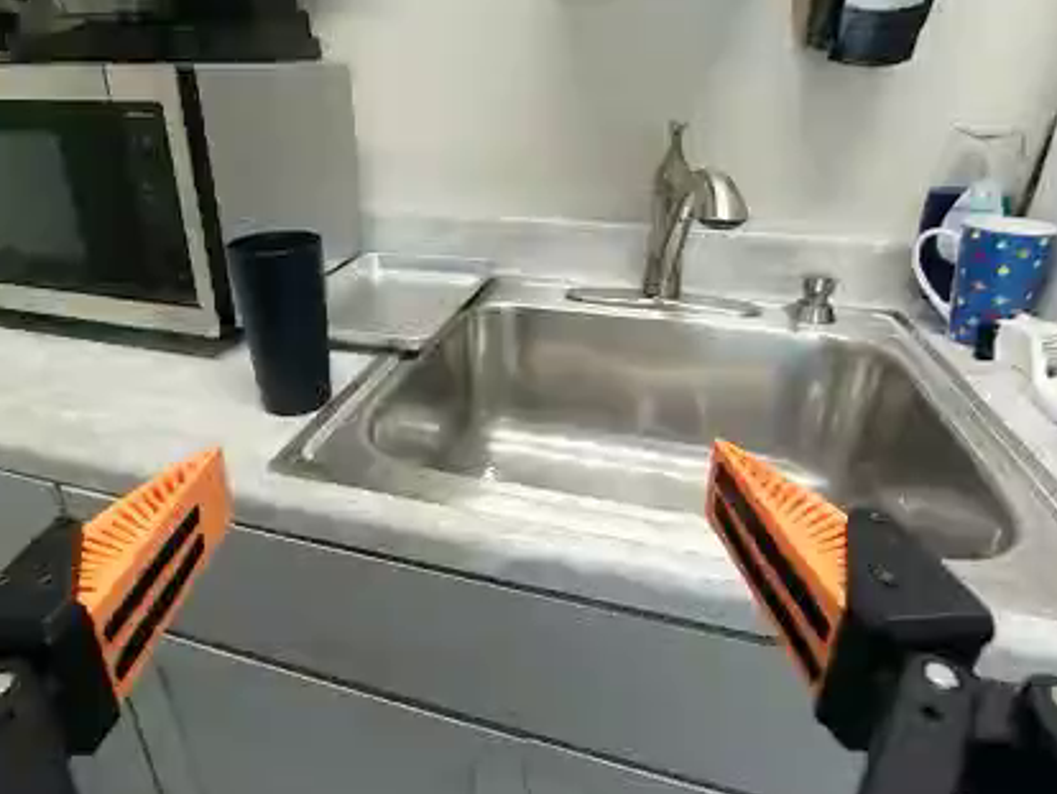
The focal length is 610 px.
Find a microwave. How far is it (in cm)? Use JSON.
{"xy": [49, 190], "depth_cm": 68.5}
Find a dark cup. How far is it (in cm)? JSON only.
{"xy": [277, 266], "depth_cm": 53.4}
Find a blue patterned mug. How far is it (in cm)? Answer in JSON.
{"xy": [1004, 254], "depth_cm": 65.8}
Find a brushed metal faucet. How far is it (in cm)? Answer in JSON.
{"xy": [713, 208], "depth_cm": 61.1}
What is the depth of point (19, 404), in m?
0.626
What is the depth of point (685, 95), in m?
0.852
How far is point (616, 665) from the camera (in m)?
0.441
